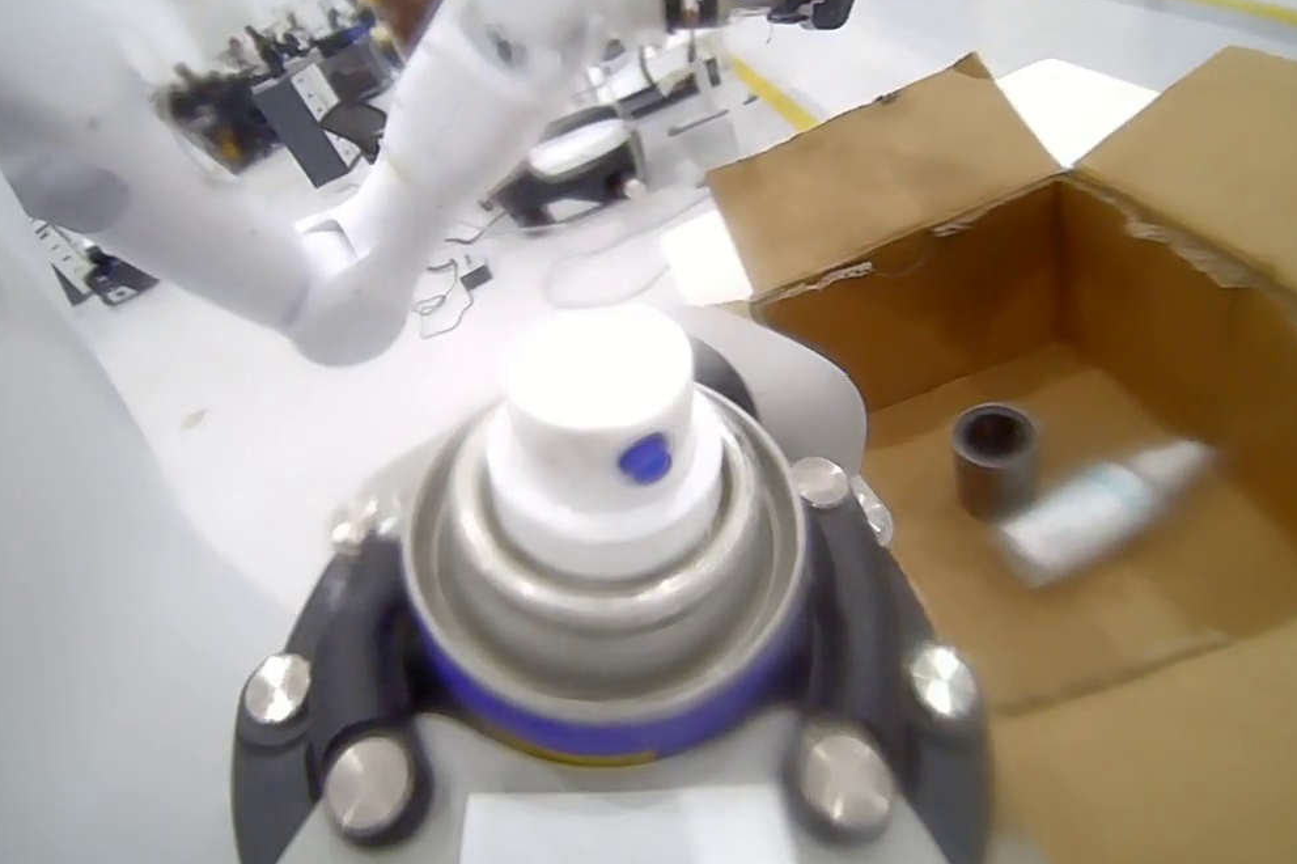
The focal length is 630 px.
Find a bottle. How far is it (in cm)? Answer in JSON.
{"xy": [1115, 500], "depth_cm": 37.1}
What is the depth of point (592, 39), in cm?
47.6
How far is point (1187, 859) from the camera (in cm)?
26.6
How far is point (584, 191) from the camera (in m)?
2.86
